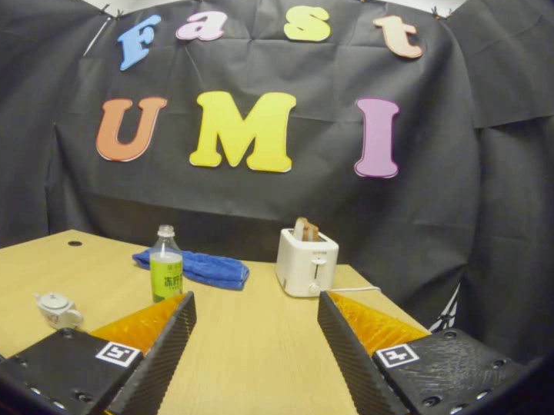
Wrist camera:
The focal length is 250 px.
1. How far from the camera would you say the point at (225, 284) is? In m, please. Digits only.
0.633
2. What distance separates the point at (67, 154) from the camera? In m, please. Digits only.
0.859
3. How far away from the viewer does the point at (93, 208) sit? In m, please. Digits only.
0.879
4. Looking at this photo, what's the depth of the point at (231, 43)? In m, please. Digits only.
0.816
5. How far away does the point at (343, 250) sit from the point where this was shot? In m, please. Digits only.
0.851
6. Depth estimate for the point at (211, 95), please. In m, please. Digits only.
0.828
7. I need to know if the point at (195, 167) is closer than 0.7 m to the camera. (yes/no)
No.
